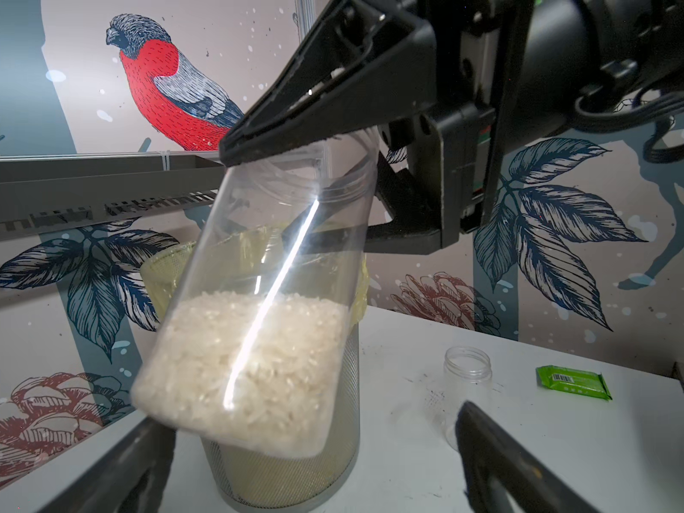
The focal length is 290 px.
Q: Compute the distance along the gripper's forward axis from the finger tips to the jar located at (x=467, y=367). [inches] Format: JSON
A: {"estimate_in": 7.5}
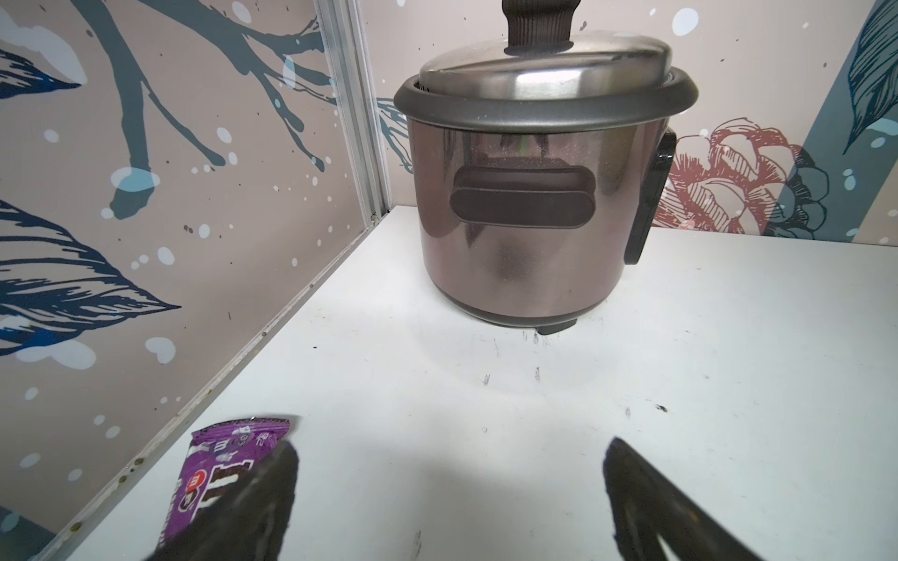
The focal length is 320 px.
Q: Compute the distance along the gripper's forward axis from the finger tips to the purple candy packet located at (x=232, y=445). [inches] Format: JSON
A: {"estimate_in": 2.8}
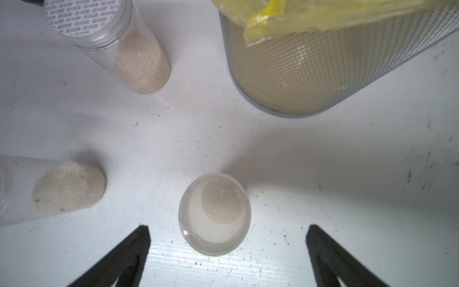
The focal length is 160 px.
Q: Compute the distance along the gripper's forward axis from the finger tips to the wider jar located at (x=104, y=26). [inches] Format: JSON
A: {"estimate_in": 4.9}
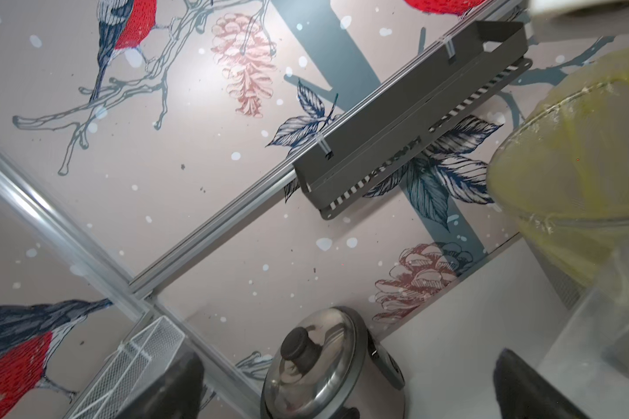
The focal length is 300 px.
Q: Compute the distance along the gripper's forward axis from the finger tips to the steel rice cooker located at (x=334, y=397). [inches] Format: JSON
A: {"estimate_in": 7.1}
